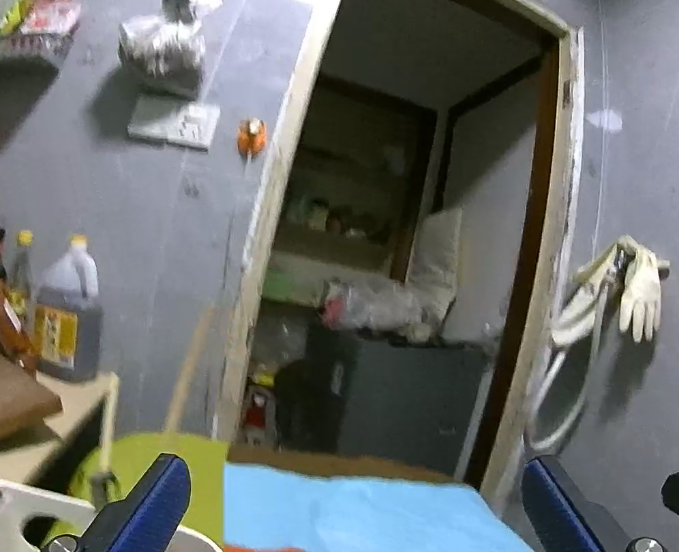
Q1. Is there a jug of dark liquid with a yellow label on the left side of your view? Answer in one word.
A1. Yes

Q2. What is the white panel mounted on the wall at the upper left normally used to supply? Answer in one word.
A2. Electricity

Q3. Camera-wise, the open doorway at pixel (405,261) or the spot at pixel (404,288), which is closer?
A3. the spot at pixel (404,288)

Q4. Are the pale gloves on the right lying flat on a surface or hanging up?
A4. The gloves are hanging up against the wall.

